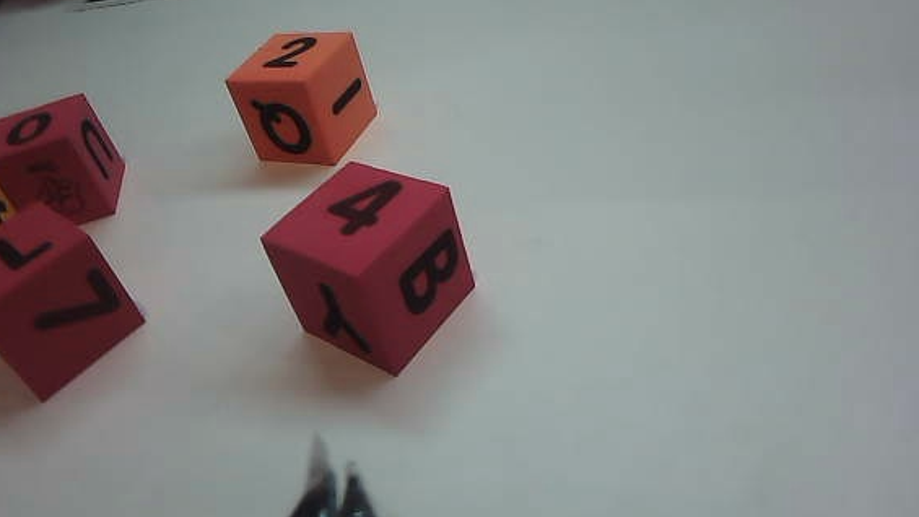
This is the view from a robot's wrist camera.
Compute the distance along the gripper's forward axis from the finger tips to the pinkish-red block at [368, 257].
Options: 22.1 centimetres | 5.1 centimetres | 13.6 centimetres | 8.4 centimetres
13.6 centimetres

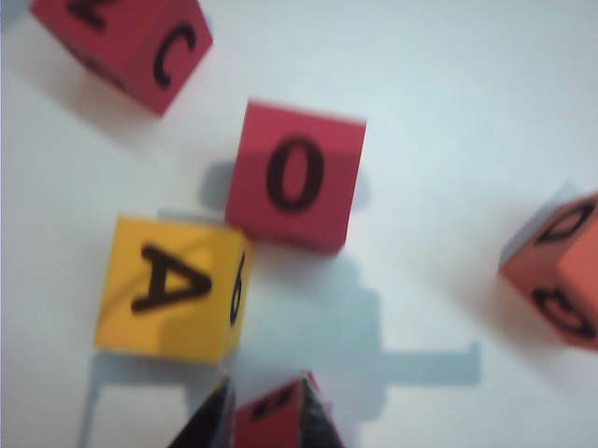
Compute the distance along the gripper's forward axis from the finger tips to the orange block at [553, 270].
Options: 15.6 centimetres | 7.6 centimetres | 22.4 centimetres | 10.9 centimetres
7.6 centimetres

